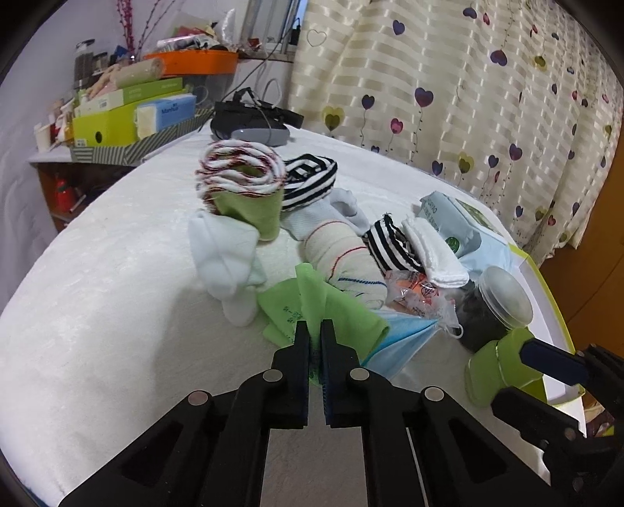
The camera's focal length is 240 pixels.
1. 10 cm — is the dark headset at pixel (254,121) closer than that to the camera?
No.
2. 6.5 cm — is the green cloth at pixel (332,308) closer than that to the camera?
No.
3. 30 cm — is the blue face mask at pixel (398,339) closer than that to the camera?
Yes.
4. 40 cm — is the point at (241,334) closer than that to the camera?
Yes.
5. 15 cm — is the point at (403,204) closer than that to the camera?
No.
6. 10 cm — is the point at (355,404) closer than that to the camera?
Yes.
